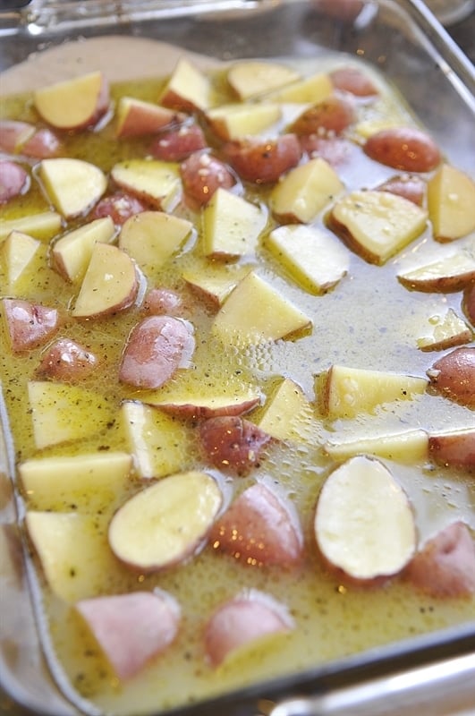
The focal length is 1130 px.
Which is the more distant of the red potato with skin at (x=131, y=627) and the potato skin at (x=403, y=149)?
The potato skin is the farther one.
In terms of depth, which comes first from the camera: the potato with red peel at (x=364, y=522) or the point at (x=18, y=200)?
That's the potato with red peel at (x=364, y=522).
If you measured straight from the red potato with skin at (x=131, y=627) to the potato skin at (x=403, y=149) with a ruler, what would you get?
Roughly 30.7 cm.
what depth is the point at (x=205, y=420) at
Somewhere near 46.1 cm.
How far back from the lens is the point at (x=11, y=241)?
Roughly 52.4 cm.
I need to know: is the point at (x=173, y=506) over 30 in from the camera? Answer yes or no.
No
